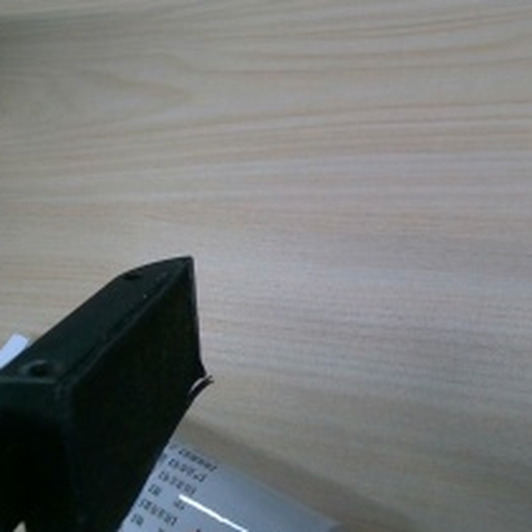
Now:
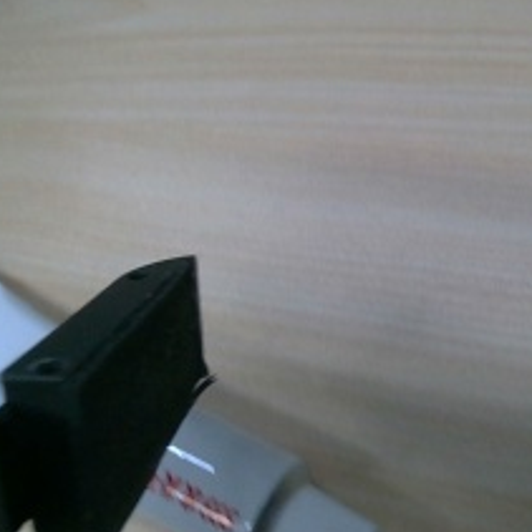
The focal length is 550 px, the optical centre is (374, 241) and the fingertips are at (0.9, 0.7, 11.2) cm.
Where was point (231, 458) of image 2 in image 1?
[267, 519]
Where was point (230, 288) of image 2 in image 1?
[268, 354]
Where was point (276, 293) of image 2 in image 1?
[312, 358]
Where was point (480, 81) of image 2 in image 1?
[501, 148]
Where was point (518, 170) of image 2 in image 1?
out of view
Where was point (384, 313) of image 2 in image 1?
[417, 375]
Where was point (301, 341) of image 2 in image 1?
[337, 404]
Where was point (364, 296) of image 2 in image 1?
[397, 358]
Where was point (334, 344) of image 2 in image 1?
[369, 406]
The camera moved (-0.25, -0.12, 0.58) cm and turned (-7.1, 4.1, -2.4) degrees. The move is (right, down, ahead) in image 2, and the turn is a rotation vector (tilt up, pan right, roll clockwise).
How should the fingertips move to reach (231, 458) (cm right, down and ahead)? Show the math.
Match in image 1: (267, 519)
Lens distortion: small, but there's too little parallax to triangulate reliably
Depth by eye ~ 11.3 cm
Right of the camera = (x - centre x) * depth / focal length = (231 - 374) * 11.3 / 550 = -2.9 cm
Down from the camera = (y - centre y) * depth / focal length = (458 - 241) * 11.3 / 550 = 4.5 cm
From the fingertips = (right, down, depth) - fingertips = (-2.9, 4.5, 11.3) - (0.9, 0.7, 11.2) = (-3.8, 3.8, 0.1) cm
Between the fingers? no
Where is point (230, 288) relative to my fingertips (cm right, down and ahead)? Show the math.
Match in image 1: (268, 354)
Lens distortion: small
Without the rotation = (268, 354) rotated by (7.1, -4.1, 2.4) degrees = (225, 280)
Disparity in y = 280 - 288 = -8 px, too small to triangulate
Depth by eye ~ 14.0 cm
Right of the camera = (x - centre x) * depth / focal length = (230 - 374) * 14.0 / 550 = -3.7 cm
Down from the camera = (y - centre y) * depth / focal length = (288 - 241) * 14.0 / 550 = 1.2 cm
From the fingertips = (right, down, depth) - fingertips = (-3.7, 1.2, 14.0) - (0.9, 0.7, 11.2) = (-4.6, 0.5, 2.8) cm
Between the fingers? no
